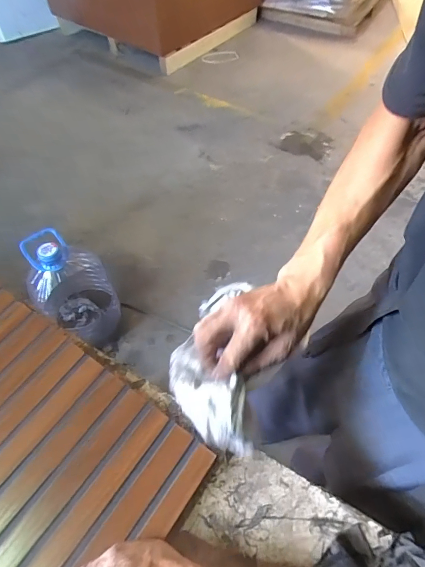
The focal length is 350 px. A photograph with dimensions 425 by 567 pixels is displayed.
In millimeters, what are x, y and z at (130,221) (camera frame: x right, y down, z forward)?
(-374, -284, 1609)

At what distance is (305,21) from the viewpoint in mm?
2117

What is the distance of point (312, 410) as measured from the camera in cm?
61.0

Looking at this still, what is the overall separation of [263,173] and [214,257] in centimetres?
53.2

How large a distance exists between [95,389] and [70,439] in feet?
0.18

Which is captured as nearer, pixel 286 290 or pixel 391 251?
pixel 286 290

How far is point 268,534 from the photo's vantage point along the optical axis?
1.086 feet

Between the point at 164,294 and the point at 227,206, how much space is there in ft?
1.69

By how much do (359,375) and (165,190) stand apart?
147.1 centimetres

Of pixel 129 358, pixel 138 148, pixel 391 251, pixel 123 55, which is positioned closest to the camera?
pixel 391 251

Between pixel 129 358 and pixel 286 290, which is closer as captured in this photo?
pixel 286 290

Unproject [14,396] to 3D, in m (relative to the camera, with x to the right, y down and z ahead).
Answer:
(-0.219, 0.125, 0.390)

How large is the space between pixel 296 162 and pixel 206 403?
1636 millimetres

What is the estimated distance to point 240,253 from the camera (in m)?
1.48

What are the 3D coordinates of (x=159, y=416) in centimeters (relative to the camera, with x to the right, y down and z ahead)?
(-5.6, 14.2, 37.5)

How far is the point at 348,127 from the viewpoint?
1824 millimetres

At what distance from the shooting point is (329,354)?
498 millimetres

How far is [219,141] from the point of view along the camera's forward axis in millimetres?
1792

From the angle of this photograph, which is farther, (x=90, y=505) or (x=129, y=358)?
(x=129, y=358)

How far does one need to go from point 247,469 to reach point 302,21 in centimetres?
255.2

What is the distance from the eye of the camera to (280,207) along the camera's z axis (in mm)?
1595

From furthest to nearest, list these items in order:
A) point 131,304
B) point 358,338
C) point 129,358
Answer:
point 131,304
point 129,358
point 358,338

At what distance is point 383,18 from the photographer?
7.106ft
